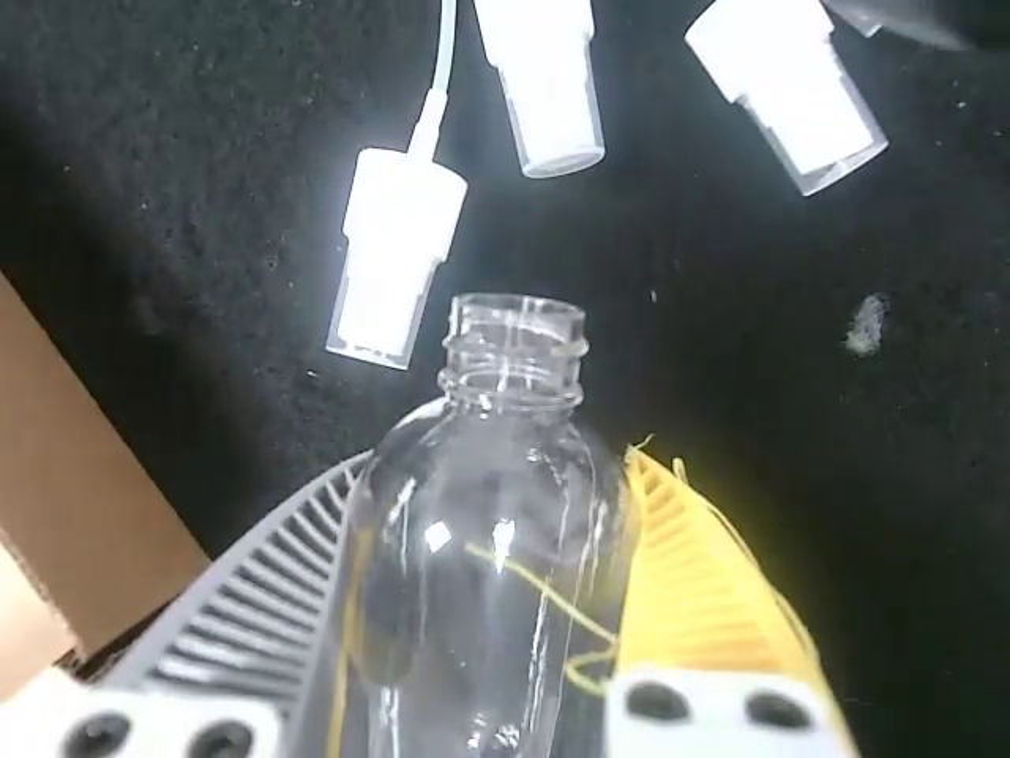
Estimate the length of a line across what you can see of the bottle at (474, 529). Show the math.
Physical span ≈ 4.1 cm
Endpoints: (350, 513), (630, 551)
Apparent span = √((630 − 350)² + (551 − 513)²) = 283 px
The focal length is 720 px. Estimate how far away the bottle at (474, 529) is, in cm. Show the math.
Depth = focal length × physical span ÷ apparent span = 720 × 4.1 ÷ 283 = 10.4 cm
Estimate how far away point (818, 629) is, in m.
0.159
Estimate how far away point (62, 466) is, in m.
0.153
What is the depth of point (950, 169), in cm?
15.6
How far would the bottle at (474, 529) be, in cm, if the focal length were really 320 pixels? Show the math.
Depth = focal length × physical span ÷ apparent span = 320 × 4.1 ÷ 283 = 4.6 cm
